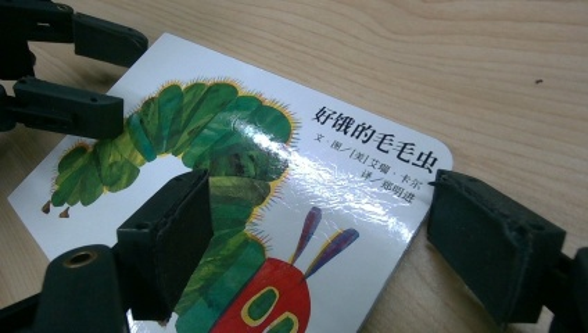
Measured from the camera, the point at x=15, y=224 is 168 millimetres away.
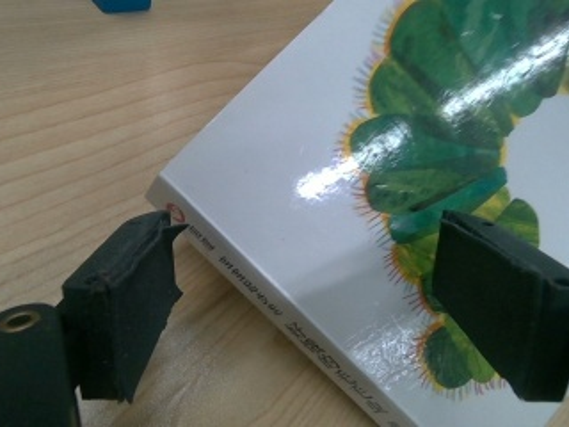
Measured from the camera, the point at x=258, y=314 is 138 millimetres away.
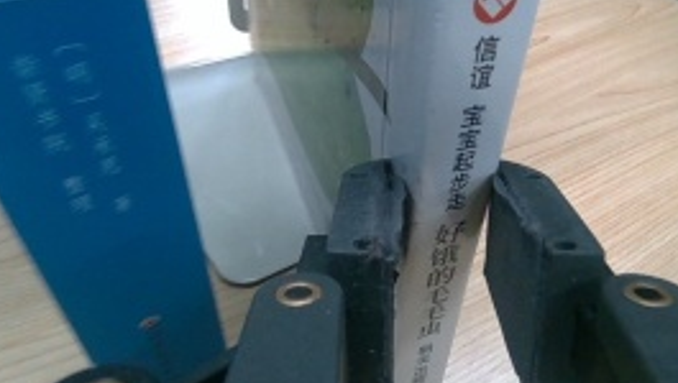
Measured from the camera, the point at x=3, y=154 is 82 millimetres away.
